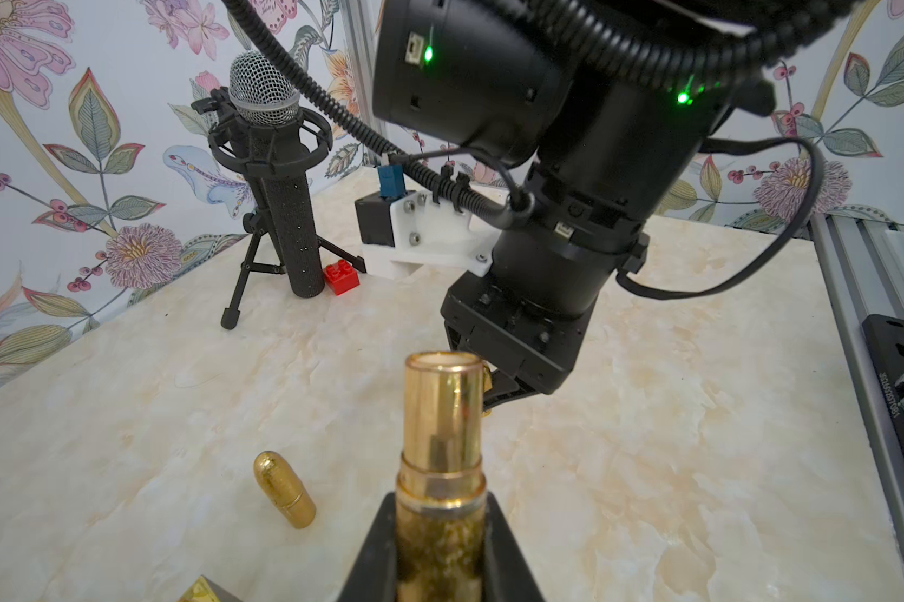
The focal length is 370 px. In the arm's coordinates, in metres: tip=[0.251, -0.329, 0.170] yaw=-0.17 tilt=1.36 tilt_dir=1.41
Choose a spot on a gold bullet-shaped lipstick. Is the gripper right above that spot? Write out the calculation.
Gold bullet-shaped lipstick: pixel (440, 484)
Going straight down, the gripper lands at: (441, 513)
Error right in the picture ≈ 0.002 m
Error up in the picture ≈ -0.007 m (as if seen from straight overhead; perspective puts the point's pixel above the landing spot)
Picture right, in the arm's axes = (cos(yaw), sin(yaw)) = (cos(-0.17), sin(-0.17)) = (0.986, -0.169)
Picture up, in the arm's axes = (-sin(yaw), cos(yaw)) = (0.169, 0.986)
Move = error right × picture right + error up × picture up = 0.002 × (0.986, -0.169) + (-0.007) × (0.169, 0.986) = (0.001, -0.007) m
Goal = tip + move = (0.251, -0.329) + (0.001, -0.007) = (0.252, -0.336) m
Length of the move = √(0.001² + (-0.007)²) = 0.007 m
Lined up (within 0.02 m)? 0.007 < 0.02, so yes
